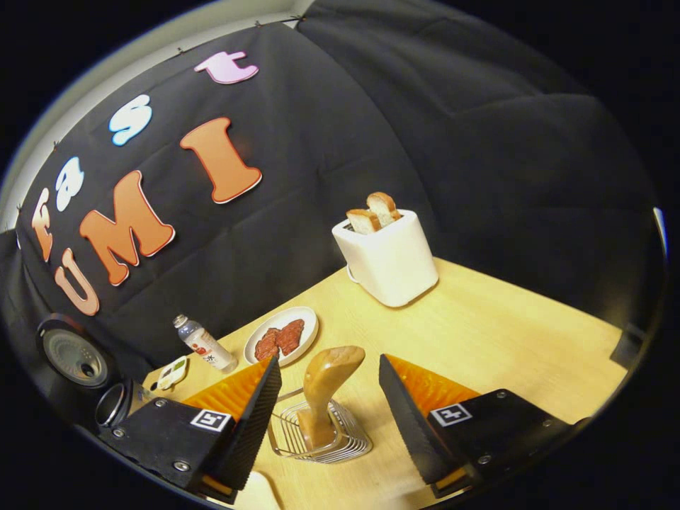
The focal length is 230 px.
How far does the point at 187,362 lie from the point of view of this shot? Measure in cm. I'd say 56 cm.
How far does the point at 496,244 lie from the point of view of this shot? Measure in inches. I'd estimate 23 in.
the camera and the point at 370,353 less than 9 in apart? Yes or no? no
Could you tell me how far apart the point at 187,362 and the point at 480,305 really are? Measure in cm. 85 cm
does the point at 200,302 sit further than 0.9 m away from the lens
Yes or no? no
